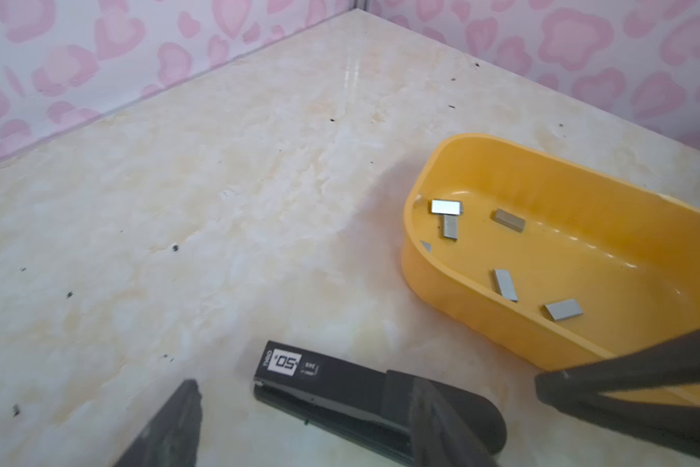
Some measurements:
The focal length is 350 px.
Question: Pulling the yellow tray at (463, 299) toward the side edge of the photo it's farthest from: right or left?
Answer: left

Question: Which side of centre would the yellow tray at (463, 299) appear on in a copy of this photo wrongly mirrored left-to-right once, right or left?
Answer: left

